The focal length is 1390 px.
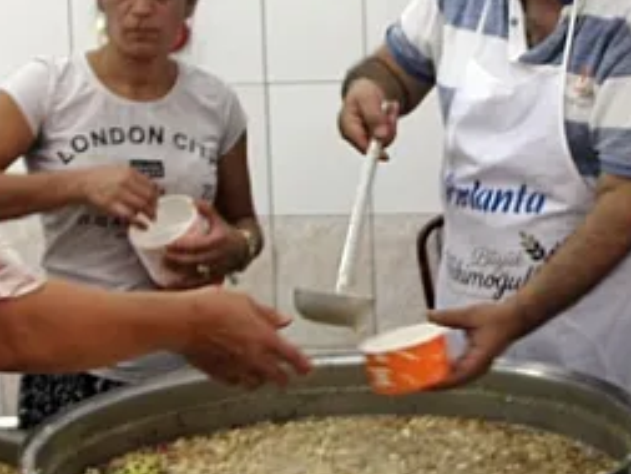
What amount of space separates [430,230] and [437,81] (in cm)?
90

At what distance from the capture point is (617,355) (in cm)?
233

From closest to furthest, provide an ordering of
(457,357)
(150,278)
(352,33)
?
(457,357) < (150,278) < (352,33)

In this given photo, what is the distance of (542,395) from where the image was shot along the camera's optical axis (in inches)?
86.1

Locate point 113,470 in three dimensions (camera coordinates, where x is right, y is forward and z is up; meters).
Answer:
(-0.30, 2.15, -0.35)

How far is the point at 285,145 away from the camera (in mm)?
3685

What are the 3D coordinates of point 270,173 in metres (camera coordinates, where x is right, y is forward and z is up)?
(-0.12, 3.70, 0.17)

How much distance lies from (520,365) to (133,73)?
980mm

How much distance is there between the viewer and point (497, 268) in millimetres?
2340

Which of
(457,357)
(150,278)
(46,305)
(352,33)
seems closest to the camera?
(46,305)

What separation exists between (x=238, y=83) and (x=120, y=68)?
1001 mm

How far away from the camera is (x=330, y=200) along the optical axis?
3.69 meters

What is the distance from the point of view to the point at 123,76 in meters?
2.70

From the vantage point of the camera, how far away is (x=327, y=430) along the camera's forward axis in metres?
2.31

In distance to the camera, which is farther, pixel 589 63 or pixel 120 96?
pixel 120 96

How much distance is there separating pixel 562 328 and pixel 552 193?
0.76 feet

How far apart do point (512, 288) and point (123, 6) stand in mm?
909

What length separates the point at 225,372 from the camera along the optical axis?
1.70 metres

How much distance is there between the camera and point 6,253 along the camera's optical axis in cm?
142

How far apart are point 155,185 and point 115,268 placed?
0.55 ft

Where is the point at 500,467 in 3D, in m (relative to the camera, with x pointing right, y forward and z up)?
(0.28, 2.08, -0.34)

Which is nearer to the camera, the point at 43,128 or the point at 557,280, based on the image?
the point at 557,280
